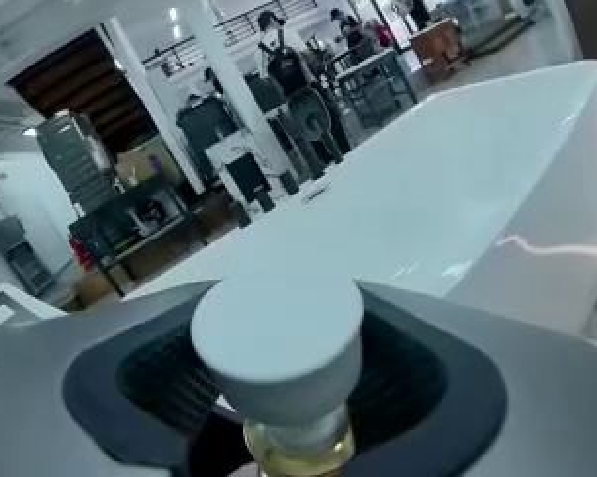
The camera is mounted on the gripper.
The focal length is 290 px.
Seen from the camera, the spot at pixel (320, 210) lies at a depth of 1.0 metres.
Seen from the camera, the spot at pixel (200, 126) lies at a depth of 2.9 metres.
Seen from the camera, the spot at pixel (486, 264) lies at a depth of 0.4 metres.
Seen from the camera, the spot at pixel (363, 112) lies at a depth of 3.2 metres.
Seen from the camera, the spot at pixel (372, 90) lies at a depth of 3.1 metres.
